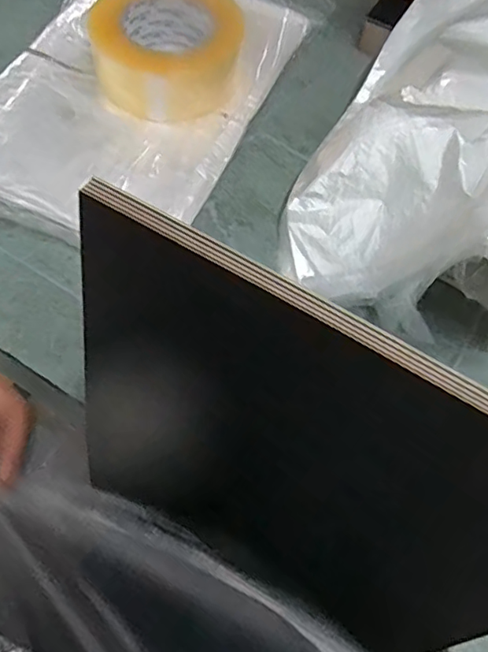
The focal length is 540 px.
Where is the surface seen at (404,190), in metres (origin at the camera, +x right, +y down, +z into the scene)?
(0.110, -0.093, 0.373)

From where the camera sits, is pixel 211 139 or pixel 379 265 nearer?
pixel 379 265

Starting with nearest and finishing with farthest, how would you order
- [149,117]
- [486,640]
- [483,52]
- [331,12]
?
[486,640] < [483,52] < [149,117] < [331,12]

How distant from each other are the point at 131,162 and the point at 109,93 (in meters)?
0.081

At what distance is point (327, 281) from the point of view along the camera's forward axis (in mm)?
413

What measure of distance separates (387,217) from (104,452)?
25.8 centimetres

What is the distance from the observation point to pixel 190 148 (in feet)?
1.551

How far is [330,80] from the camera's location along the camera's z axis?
53.2 cm

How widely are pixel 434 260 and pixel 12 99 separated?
389 millimetres

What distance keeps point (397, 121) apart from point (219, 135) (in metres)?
0.167

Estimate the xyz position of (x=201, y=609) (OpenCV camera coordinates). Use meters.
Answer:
(-0.018, 0.118, 0.228)

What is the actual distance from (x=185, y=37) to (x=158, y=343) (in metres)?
0.318

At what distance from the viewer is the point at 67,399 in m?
0.376

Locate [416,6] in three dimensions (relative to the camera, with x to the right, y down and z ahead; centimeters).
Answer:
(15.5, -28.5, 48.1)

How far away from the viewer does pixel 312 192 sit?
0.425 meters

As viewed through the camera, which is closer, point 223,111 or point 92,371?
point 92,371

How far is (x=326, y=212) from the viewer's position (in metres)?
0.415

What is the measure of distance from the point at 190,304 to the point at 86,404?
10.0 centimetres

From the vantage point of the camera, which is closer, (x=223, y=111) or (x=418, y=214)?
(x=418, y=214)

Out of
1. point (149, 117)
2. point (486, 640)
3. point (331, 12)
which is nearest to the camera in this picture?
point (486, 640)

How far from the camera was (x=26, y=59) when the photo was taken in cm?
49.4

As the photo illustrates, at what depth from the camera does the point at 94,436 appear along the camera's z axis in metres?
0.378

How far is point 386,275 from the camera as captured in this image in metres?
0.389
